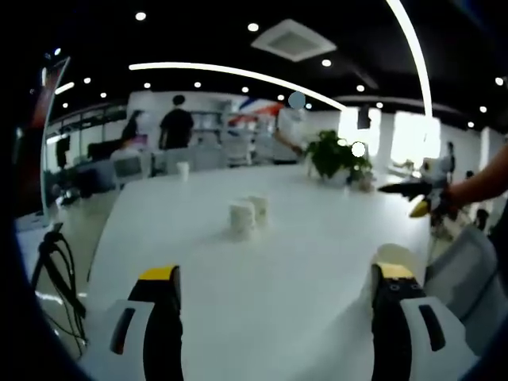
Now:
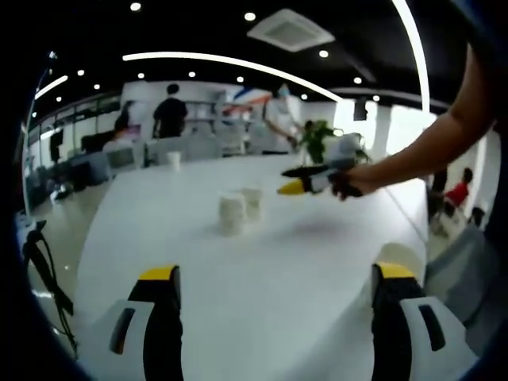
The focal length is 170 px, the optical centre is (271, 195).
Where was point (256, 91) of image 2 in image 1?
[261, 101]
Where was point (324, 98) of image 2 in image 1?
[328, 106]
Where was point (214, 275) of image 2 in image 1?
[223, 276]
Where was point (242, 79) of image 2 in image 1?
[247, 89]
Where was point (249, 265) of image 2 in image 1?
[256, 267]
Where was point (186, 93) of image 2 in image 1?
[191, 103]
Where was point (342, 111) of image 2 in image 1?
[346, 120]
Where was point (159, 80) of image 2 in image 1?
[165, 90]
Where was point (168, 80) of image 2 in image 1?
[174, 90]
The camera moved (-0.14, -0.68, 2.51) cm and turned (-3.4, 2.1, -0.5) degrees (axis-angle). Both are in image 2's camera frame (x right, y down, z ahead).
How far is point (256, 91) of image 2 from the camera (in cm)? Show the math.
Match in image 1: (261, 101)
Lens distortion: too large to triangulate
Estimated depth ≈ 506.8 cm
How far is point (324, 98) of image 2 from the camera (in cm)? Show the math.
Match in image 1: (328, 106)
Lens distortion: too large to triangulate
Estimated depth ≈ 521.2 cm
